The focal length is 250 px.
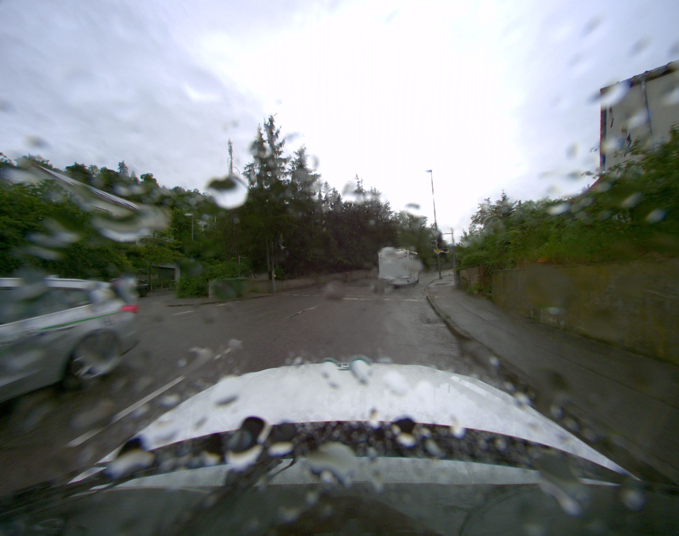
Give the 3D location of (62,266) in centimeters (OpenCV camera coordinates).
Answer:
(-1995, -3, 1798)

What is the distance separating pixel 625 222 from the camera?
14.2ft

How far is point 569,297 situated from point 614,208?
1780mm

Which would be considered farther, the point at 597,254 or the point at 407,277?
the point at 407,277

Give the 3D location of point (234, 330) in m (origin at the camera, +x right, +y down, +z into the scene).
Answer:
(-2.80, 1.62, 6.46)

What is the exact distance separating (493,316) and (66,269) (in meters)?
27.5

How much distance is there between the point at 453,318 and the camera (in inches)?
275

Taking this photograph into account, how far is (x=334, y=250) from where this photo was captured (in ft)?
88.3

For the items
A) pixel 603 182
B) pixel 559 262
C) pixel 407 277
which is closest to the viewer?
pixel 603 182

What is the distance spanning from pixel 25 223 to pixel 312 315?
20.6m

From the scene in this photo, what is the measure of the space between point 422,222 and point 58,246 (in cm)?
4793

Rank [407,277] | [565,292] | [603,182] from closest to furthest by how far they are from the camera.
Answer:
[603,182]
[565,292]
[407,277]

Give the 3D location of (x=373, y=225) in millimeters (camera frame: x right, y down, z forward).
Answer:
(3728, -5193, 32748)

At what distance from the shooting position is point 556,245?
249 inches

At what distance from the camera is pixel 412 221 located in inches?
2087

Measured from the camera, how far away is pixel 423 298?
480 inches

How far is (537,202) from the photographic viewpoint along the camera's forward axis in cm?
2395

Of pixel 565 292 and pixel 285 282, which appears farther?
pixel 285 282

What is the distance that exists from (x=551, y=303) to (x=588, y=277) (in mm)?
1085

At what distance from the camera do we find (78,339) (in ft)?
10.7

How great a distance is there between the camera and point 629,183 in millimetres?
4229

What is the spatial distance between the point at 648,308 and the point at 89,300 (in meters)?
8.21

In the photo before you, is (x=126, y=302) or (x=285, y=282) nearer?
(x=126, y=302)
